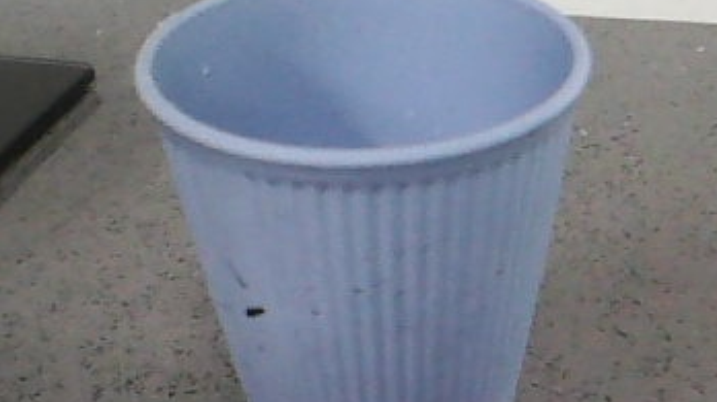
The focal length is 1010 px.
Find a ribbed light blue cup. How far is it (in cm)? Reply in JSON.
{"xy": [365, 122], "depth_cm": 23.1}
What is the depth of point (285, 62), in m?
0.216
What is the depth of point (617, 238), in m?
0.326
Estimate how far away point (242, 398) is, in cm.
26.8
